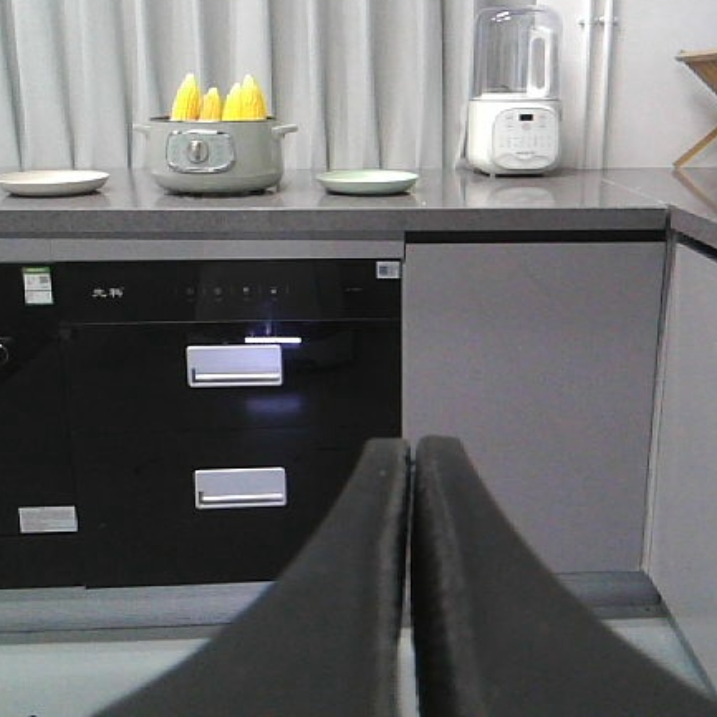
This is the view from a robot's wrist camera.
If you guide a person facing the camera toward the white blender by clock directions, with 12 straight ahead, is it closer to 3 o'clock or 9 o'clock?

9 o'clock

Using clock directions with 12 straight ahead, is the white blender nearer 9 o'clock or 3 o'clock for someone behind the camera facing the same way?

3 o'clock

